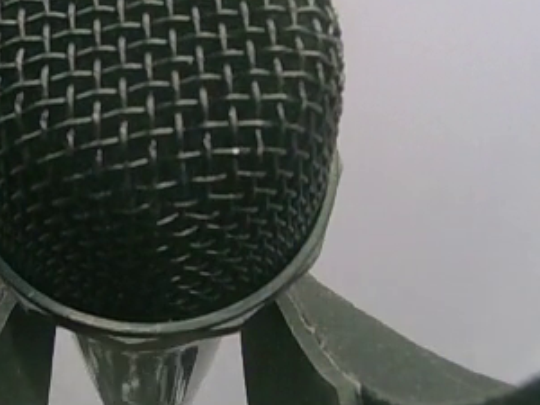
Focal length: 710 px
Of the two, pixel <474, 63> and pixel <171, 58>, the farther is pixel <474, 63>.
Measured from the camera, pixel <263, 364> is 4.1 in away.
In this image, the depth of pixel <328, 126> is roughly 3.5 in.
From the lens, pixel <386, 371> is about 3.1 in away.
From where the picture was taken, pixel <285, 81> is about 3.2 in away.
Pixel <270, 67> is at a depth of 3.2 in.
